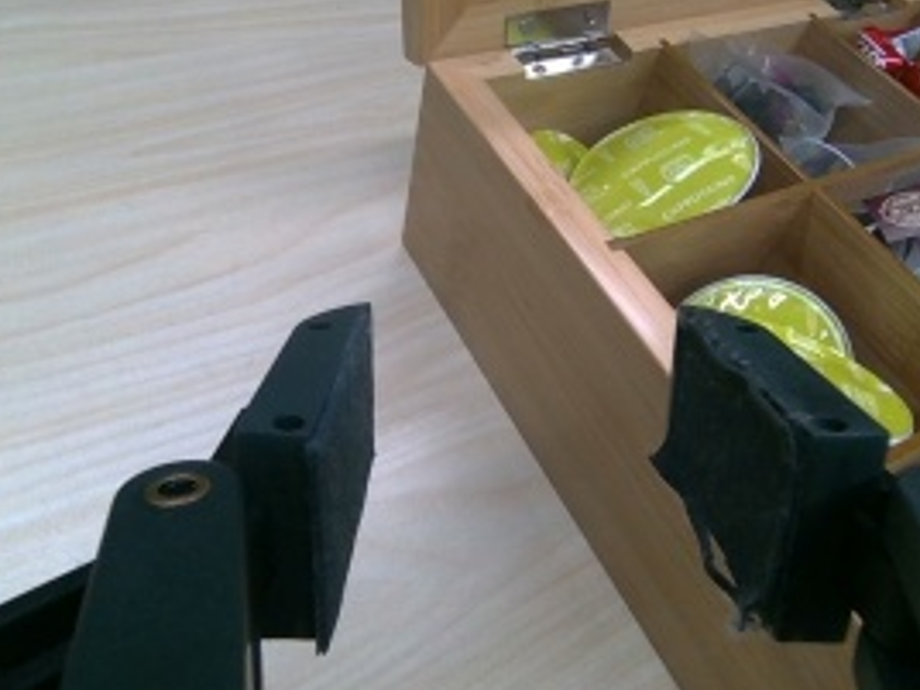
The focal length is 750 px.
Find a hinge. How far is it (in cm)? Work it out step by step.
Pixel: (564, 42)
Edges: (560, 7), (572, 71)
Size in the image = √((572 − 560)² + (71 − 7)²) = 65 px
Real size ≈ 2.0 cm
Depth = focal length × real size / size in the image = 750 × 2.0 / 65 = 23.1 cm
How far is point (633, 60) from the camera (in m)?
0.232
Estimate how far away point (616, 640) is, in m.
0.193
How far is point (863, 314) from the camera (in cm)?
19.7
